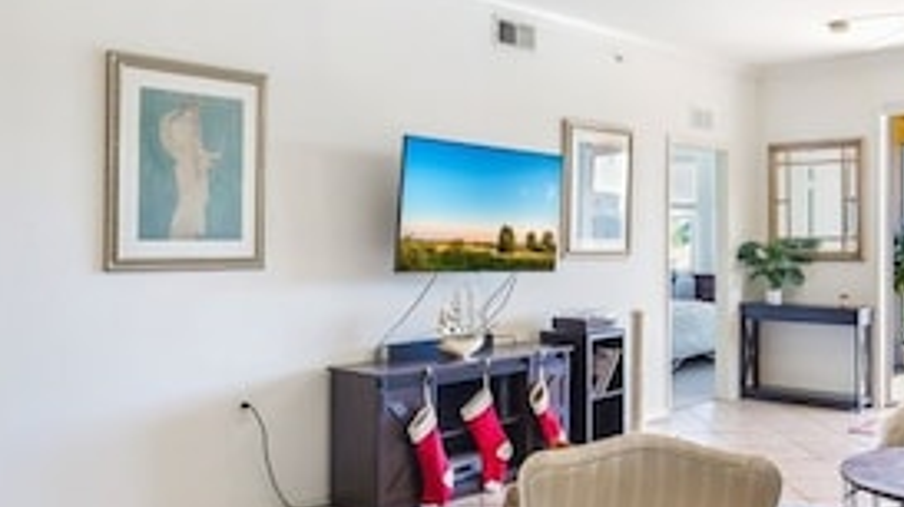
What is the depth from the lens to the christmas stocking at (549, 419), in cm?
509.4
